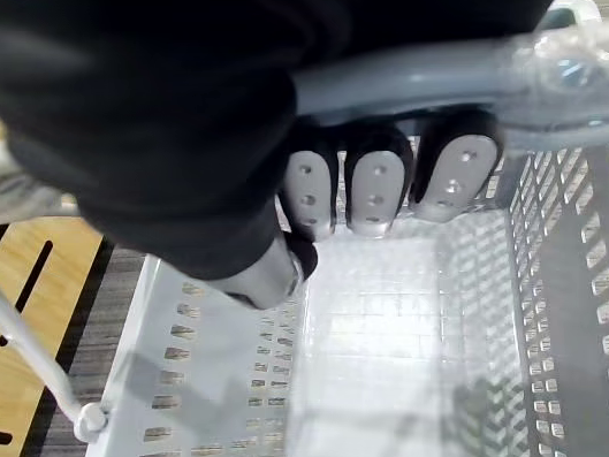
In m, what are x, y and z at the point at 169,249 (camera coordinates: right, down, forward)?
(-0.028, 0.004, 0.073)

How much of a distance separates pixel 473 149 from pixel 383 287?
0.30 m

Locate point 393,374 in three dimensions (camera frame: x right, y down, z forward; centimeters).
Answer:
(8.6, 14.3, 32.9)

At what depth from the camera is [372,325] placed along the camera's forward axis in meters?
0.35

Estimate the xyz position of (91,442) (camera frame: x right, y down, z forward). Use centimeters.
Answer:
(-10.8, 10.8, 17.1)

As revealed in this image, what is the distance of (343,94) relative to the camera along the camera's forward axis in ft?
0.25

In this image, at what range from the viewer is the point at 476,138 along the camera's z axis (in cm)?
7.5

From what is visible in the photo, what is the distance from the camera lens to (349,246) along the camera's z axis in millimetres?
405

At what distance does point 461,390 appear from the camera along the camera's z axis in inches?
12.34

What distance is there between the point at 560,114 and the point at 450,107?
0.87 inches

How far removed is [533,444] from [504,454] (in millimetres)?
29

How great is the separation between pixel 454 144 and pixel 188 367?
0.21m

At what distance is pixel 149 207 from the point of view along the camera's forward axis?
6.1cm

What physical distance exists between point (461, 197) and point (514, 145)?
19 mm

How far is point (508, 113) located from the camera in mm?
75

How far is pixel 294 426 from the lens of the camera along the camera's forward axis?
323mm

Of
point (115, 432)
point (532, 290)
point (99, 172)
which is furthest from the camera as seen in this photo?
point (532, 290)

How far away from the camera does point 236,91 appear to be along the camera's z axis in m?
0.05

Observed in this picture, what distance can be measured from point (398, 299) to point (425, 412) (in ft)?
0.35

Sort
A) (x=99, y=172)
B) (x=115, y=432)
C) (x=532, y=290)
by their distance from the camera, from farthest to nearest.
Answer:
1. (x=532, y=290)
2. (x=115, y=432)
3. (x=99, y=172)

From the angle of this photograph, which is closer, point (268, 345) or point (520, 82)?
point (520, 82)

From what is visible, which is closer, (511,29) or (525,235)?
(511,29)

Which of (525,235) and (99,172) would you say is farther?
(525,235)
